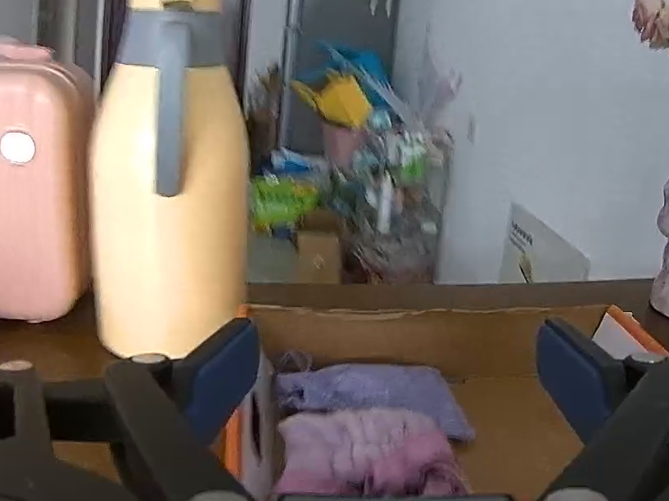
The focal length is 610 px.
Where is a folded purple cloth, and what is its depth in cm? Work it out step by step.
Location: (372, 384)
Edge pixels: (278, 375), (462, 408)
Span in the image = sqrt((462 - 278)^2 + (408 - 375)^2) = 187 px
True span ≈ 14.0 cm
Depth = focal length * true span / span in the image = 610 * 14.0 / 187 = 45.7 cm
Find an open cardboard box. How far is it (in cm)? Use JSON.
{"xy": [429, 322], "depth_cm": 49.2}
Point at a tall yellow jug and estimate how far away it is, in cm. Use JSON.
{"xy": [167, 179], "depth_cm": 41.5}
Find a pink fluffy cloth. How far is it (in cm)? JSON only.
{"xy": [368, 453], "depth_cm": 34.8}
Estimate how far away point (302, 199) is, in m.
2.714
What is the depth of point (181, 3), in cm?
41.7
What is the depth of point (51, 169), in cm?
44.5
